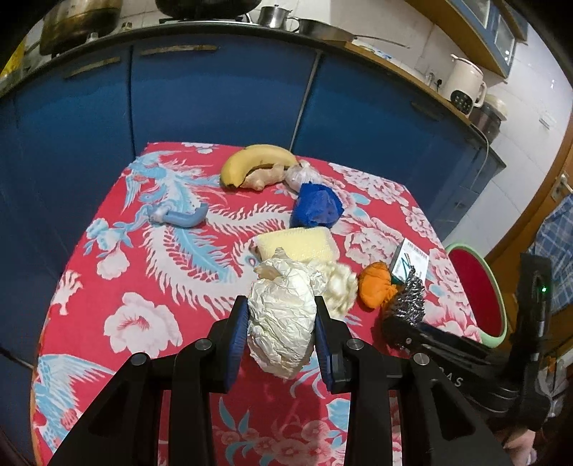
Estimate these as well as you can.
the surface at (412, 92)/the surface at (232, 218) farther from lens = The surface at (412, 92).
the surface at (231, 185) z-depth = 28 cm.
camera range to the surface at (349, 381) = 6 cm.
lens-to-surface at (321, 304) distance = 11 cm.
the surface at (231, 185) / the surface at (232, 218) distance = 5 cm.
